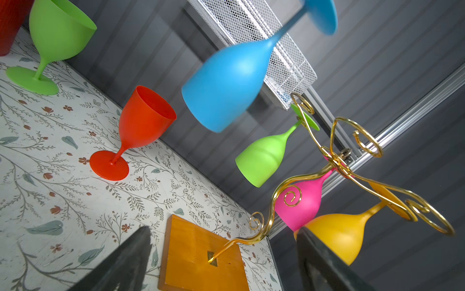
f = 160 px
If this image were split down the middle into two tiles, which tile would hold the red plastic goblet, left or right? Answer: Left.
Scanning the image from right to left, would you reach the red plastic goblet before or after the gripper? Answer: After.
